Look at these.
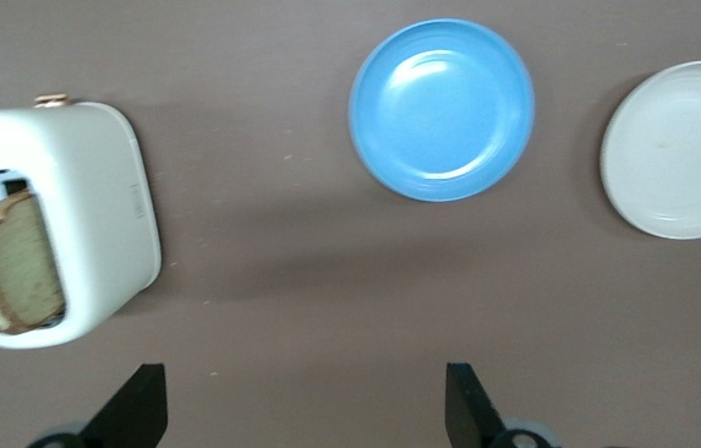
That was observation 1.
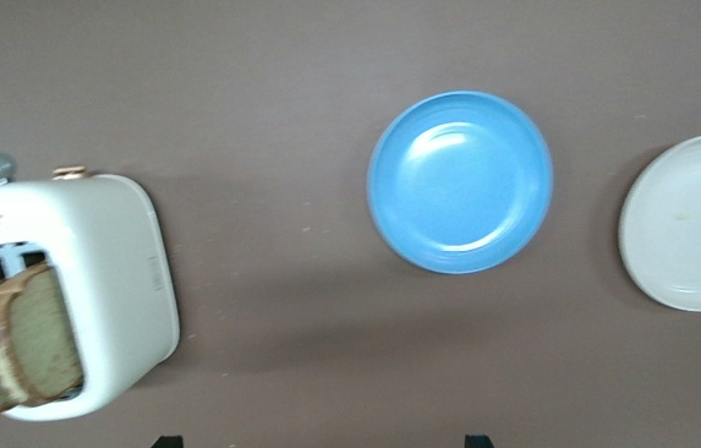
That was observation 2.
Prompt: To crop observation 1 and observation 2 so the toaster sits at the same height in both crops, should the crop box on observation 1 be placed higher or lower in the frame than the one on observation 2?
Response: Higher.

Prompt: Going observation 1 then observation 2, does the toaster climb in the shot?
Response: No.

